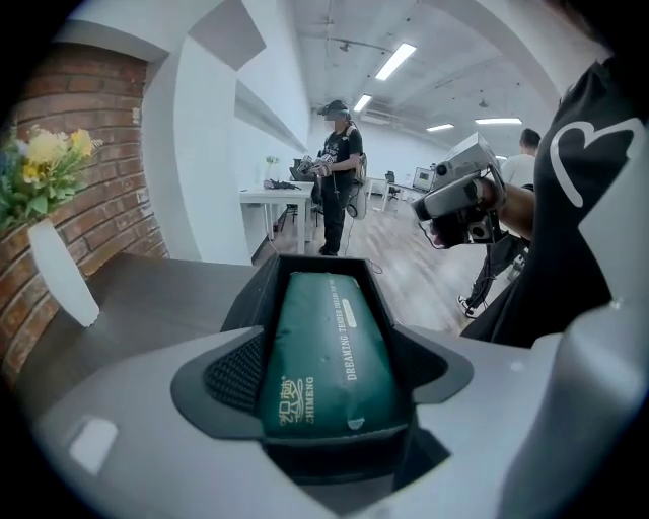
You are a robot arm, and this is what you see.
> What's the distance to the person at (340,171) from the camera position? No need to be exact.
Its depth is about 133 centimetres.
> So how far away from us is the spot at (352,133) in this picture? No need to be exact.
113 centimetres or so.
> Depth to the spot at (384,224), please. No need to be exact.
Close to 312 centimetres.
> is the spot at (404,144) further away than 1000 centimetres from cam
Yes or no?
no
